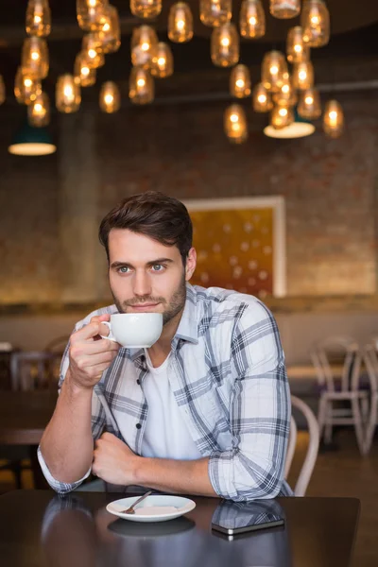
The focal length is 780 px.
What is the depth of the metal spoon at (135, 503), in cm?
142.6
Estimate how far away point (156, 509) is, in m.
1.460
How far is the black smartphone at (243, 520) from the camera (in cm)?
142.4
